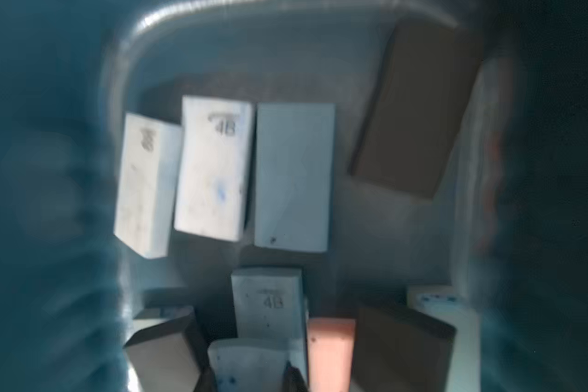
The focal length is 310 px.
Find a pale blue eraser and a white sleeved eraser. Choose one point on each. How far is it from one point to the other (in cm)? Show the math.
Pale blue eraser: pixel (294, 126), depth ≈ 9.6 cm
White sleeved eraser: pixel (153, 138), depth ≈ 10.2 cm
Gap across the image ≈ 4.6 cm
Depth gap = 10.2 − 9.6 = 0.6 cm
Straight-line distance = √(gap across the image² + depth gap²) = √(4.6² + 0.6²) = 4.6 cm
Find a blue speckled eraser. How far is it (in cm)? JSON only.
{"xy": [248, 362], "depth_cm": 8.8}
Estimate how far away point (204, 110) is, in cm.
10.1
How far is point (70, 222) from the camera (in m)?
0.11
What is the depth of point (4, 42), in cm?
8.4
